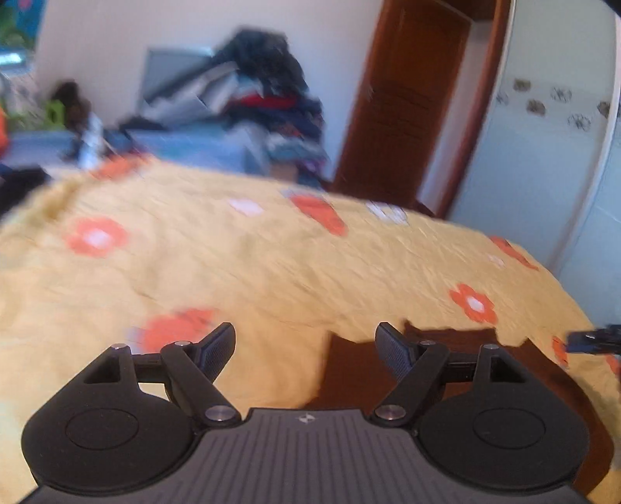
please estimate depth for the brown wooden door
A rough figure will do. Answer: I'd estimate 2143 millimetres.
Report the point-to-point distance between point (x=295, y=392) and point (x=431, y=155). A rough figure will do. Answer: That's roughly 2753 millimetres.
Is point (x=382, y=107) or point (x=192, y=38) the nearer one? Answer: Going with point (x=192, y=38).
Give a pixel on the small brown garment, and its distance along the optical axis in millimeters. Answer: (x=349, y=372), 256 millimetres
